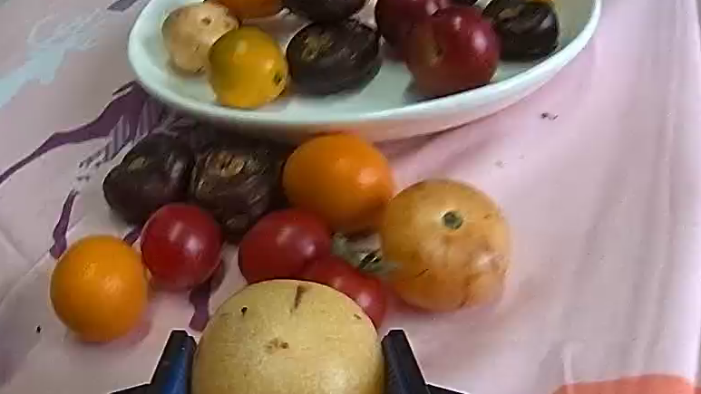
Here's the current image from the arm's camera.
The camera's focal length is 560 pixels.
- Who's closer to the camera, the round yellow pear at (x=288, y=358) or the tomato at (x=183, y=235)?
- The round yellow pear is closer to the camera.
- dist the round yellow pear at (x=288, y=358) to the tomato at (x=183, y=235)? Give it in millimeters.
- Around 97 mm, point to point.
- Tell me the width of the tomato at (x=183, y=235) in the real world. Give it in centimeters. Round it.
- 3 cm wide.
